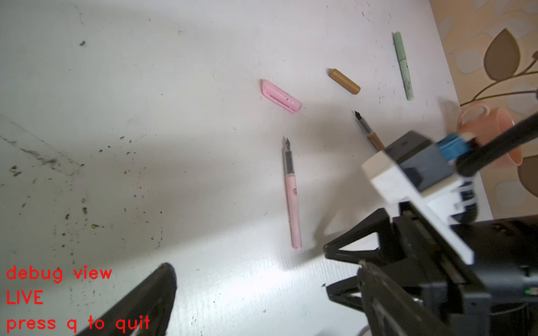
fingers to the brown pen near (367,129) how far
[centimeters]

28.4 cm.

